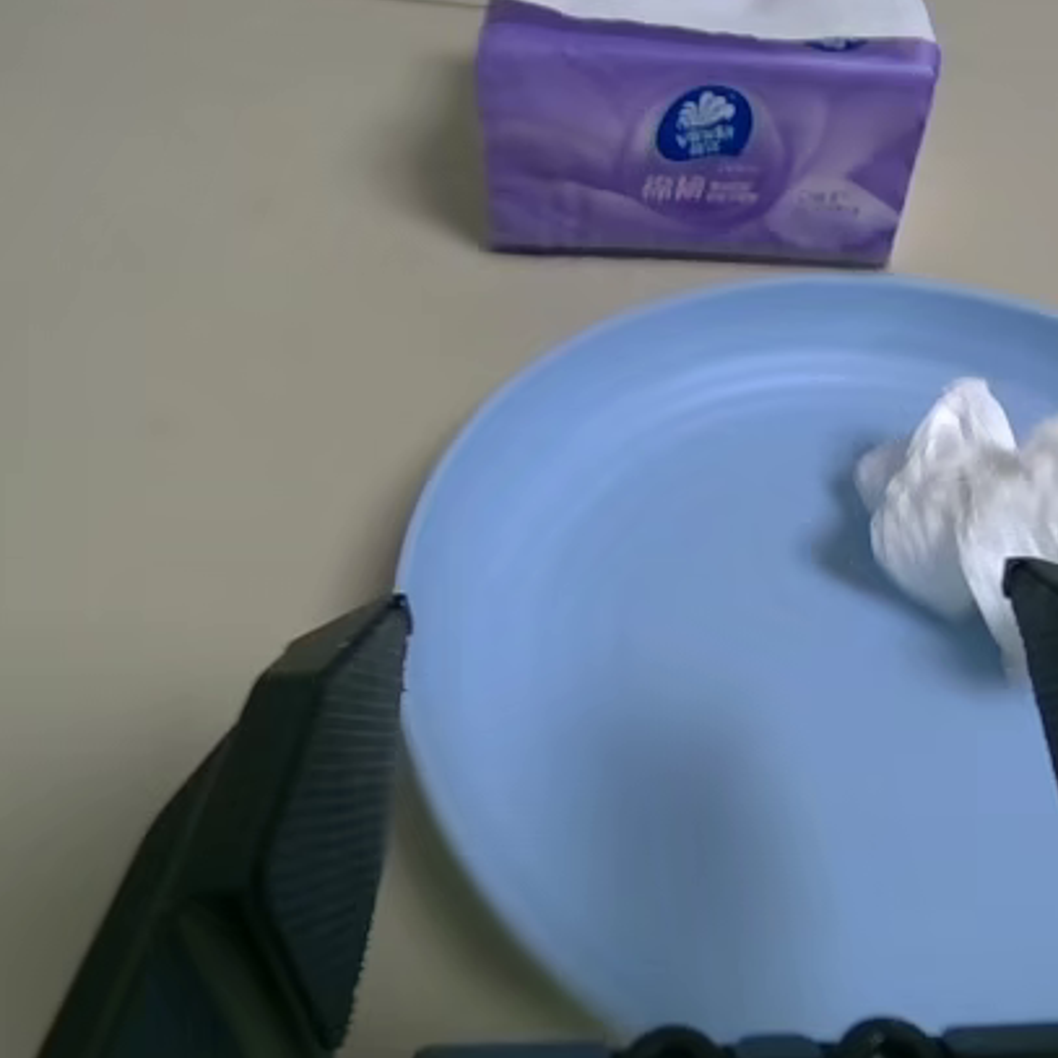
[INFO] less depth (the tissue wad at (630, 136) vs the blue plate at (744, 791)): blue plate
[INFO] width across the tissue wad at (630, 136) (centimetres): 6.0
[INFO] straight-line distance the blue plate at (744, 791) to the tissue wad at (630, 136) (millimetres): 179
